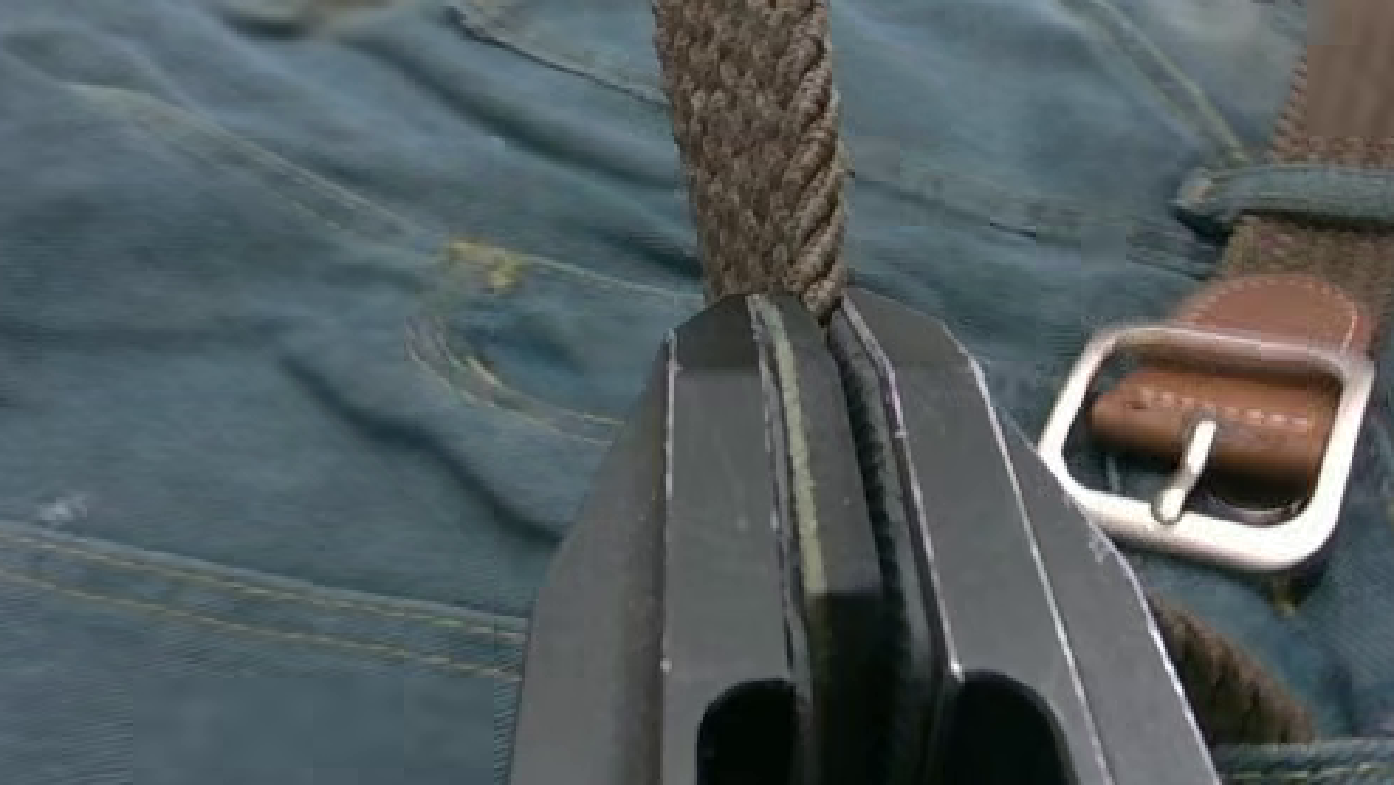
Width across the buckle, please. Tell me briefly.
Around 4.7 centimetres, I'd say.
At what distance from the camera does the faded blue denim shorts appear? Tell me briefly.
The faded blue denim shorts sits about 22.1 centimetres away.
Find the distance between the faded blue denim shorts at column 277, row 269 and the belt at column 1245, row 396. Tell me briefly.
approx 18.1 centimetres
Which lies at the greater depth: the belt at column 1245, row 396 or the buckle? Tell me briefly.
Looks like the belt.
